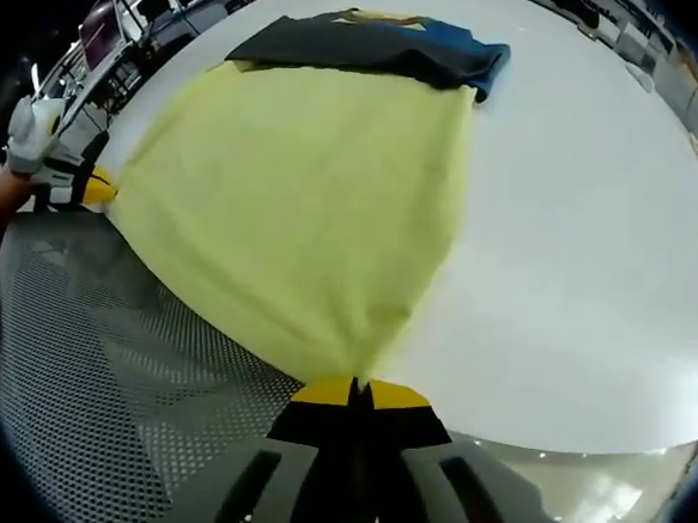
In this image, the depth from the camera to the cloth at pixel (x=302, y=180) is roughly 15.9 cm.
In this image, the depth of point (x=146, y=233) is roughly 17.2 cm.
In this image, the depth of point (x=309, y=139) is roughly 16.8 cm.
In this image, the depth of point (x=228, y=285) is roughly 14.7 cm.
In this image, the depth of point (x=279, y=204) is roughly 15.6 cm.
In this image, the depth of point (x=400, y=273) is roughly 13.2 cm.
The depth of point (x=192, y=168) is 18.3 cm.
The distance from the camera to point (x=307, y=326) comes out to 13.2 cm.
